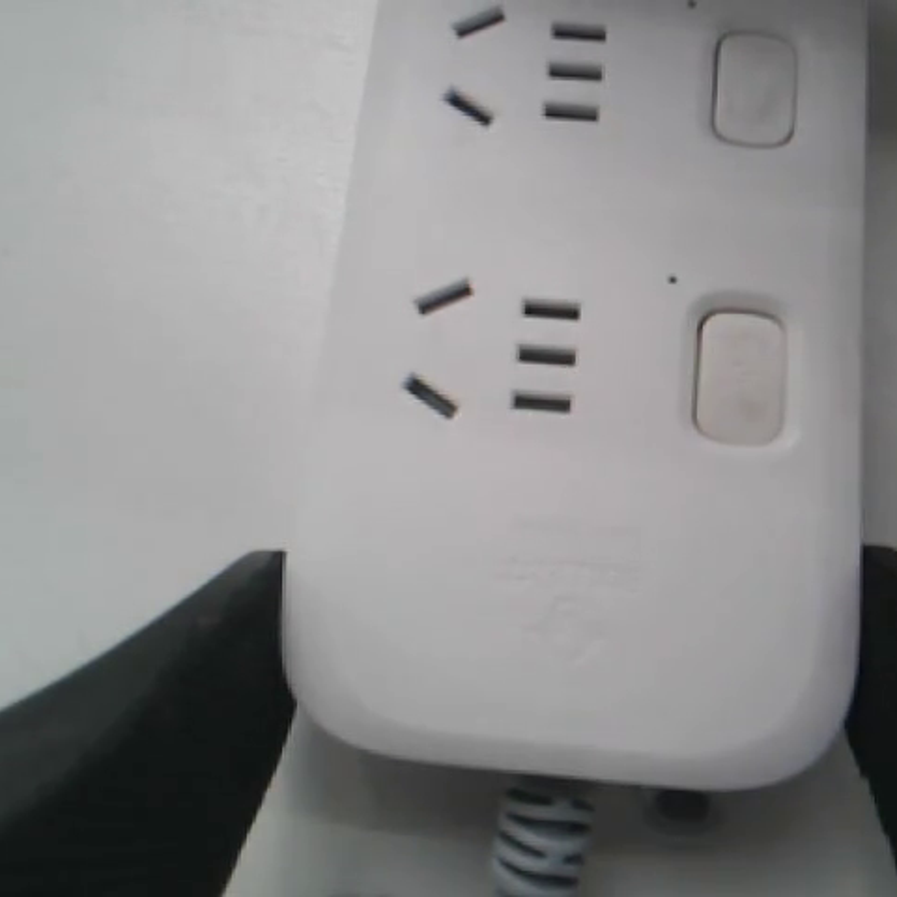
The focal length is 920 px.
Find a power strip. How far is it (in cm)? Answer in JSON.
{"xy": [576, 550], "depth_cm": 11.0}
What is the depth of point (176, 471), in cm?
14.3
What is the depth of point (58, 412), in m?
0.15
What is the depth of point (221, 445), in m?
0.14
